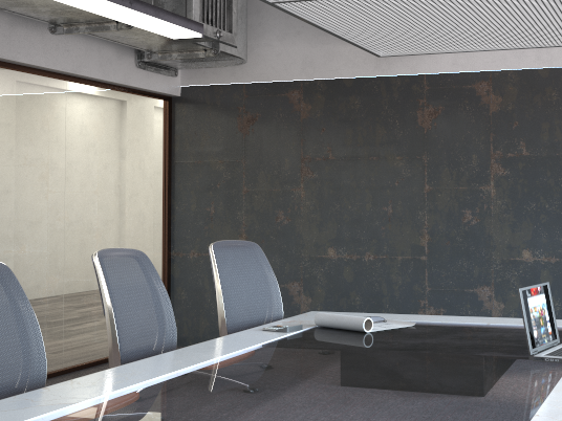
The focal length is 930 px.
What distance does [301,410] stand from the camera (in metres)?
2.82

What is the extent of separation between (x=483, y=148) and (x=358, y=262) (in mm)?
1555

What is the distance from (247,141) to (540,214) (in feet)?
9.39

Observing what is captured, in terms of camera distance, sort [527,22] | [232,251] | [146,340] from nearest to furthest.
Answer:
1. [146,340]
2. [527,22]
3. [232,251]

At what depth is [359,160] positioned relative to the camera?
8489 millimetres

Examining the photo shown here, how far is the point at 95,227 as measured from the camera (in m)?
8.22

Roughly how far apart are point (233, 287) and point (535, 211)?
144 inches

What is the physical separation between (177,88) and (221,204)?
4.03ft

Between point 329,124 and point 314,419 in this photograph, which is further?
point 329,124

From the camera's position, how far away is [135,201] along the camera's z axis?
8.77m

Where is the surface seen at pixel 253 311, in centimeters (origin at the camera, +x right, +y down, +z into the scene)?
(-15, 55, 520)

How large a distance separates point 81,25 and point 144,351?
330cm

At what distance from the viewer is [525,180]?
7859 mm

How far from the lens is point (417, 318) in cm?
496

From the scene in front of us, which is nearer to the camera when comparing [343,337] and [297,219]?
[343,337]

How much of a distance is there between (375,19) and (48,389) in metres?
2.50

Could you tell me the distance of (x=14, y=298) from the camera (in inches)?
142

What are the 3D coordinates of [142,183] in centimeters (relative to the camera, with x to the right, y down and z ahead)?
(-129, -26, 887)

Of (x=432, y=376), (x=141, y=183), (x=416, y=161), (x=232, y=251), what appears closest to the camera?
(x=432, y=376)

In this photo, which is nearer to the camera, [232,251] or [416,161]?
[232,251]

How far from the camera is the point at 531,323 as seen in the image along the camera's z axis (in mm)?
3615

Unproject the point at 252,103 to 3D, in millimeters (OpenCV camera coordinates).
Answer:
(-273, -1030, 8929)

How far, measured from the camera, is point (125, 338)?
4157mm
